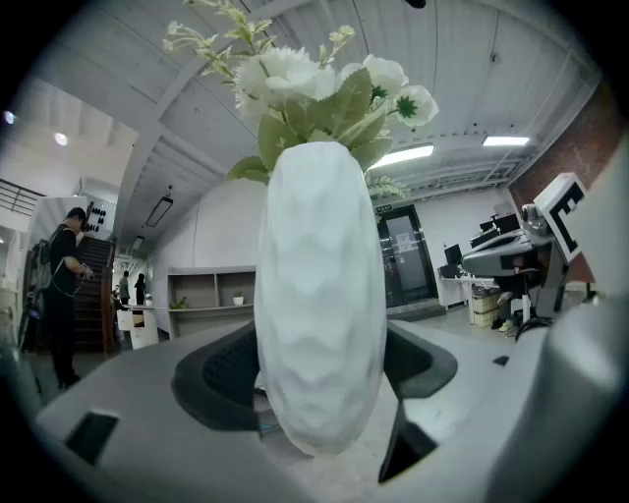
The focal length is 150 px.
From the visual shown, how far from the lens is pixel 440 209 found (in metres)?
2.937

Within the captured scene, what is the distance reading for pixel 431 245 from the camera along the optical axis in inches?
116.24

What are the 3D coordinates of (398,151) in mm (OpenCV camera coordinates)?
(954, -1150, 1412)

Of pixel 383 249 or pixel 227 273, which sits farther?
pixel 383 249

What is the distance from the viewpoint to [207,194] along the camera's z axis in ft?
6.769

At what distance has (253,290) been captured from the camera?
0.990 m

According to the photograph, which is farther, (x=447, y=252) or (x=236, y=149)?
(x=447, y=252)

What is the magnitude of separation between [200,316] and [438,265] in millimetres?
4100

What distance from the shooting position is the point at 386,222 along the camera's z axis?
3.448m

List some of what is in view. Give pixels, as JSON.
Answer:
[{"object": "blooms", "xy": [315, 84]}, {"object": "vase", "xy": [319, 305]}]

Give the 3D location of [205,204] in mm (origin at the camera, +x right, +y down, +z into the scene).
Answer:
(-1780, -735, 2015)

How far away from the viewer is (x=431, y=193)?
2.708 meters

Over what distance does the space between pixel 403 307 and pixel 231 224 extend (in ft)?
12.012

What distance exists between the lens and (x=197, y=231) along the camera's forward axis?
1.982 m

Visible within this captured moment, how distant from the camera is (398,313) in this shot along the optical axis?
298.3cm

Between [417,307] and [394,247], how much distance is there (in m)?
1.508

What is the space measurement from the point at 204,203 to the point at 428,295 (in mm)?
4836

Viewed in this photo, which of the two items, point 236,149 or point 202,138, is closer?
point 202,138
